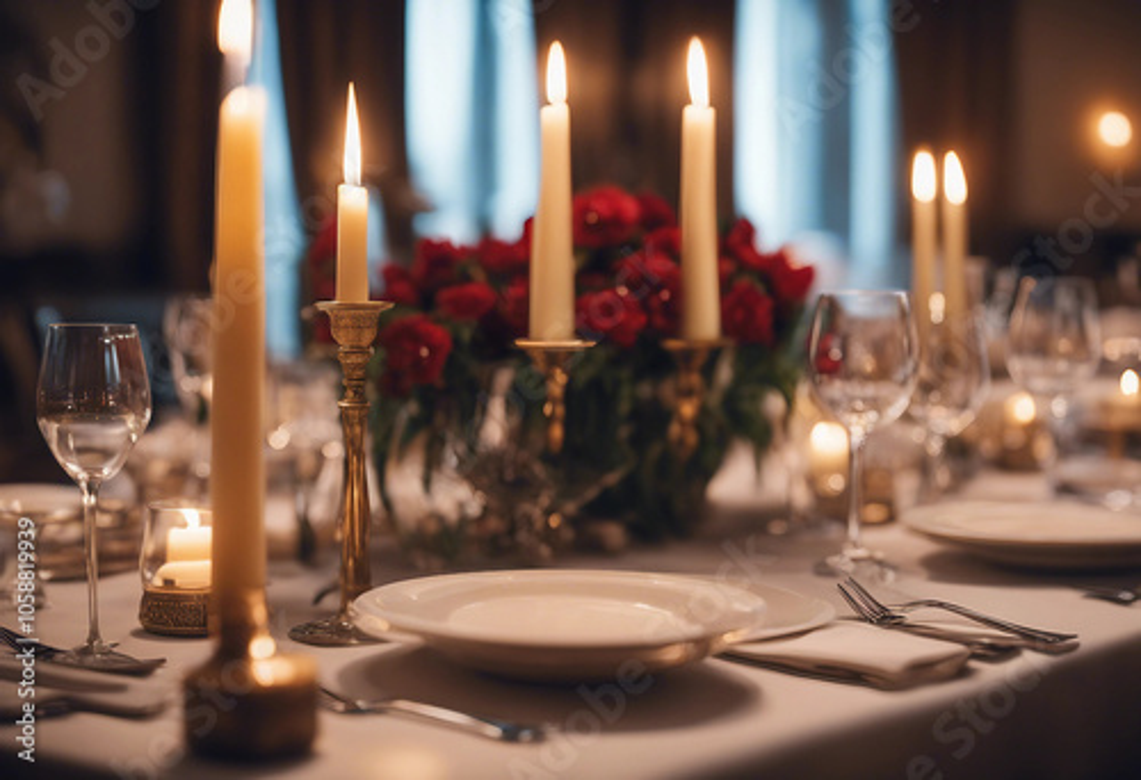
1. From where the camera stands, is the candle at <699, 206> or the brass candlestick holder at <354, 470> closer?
The brass candlestick holder
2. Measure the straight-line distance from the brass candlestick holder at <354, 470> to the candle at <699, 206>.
~1.5ft
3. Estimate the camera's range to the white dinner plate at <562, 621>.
~4.0ft
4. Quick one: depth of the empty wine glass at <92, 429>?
~4.0ft
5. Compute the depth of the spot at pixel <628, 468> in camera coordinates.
~5.2ft
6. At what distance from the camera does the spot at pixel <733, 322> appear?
~5.5ft
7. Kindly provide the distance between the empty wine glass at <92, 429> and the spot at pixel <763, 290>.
~2.3ft
